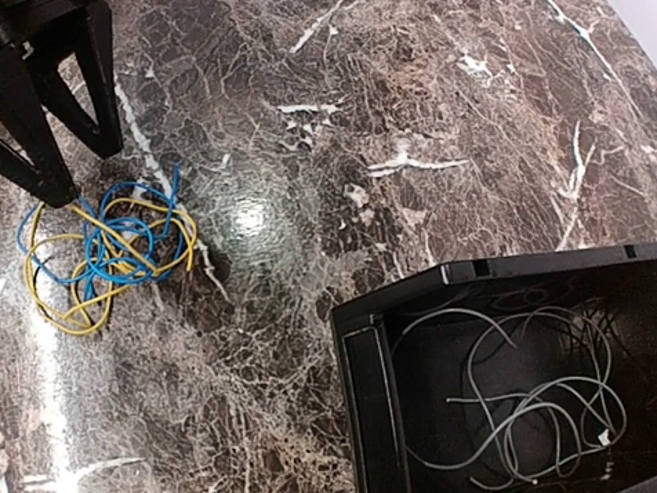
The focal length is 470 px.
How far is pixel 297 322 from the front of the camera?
248mm

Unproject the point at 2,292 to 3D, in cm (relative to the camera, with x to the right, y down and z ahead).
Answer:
(-18.9, 2.4, 22.9)

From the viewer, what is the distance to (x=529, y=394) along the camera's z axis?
0.791ft

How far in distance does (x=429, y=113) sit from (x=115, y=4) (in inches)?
10.38

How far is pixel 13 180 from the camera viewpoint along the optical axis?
17.8 cm

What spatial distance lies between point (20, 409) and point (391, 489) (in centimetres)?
19.7

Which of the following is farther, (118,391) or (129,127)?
(129,127)

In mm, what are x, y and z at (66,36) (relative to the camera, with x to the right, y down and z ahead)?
(-122, -104, 189)

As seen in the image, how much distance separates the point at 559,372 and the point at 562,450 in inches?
1.82

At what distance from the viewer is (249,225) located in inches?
10.45

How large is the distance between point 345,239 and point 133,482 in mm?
176

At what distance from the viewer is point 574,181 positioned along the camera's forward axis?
1.029 ft

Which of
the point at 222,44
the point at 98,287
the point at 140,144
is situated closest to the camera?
the point at 98,287

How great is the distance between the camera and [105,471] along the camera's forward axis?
0.665 ft

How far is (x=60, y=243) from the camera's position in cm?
24.6

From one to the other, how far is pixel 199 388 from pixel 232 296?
53 millimetres

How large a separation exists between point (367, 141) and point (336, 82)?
0.173ft

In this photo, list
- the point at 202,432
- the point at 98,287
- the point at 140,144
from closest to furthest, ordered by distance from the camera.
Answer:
the point at 202,432, the point at 98,287, the point at 140,144

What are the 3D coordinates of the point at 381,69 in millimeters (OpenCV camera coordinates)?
(40, -127, 326)

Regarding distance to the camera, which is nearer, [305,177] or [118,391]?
[118,391]

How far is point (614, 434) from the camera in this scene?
226 millimetres

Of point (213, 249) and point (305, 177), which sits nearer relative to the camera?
point (213, 249)

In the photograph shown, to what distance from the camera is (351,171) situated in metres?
0.29
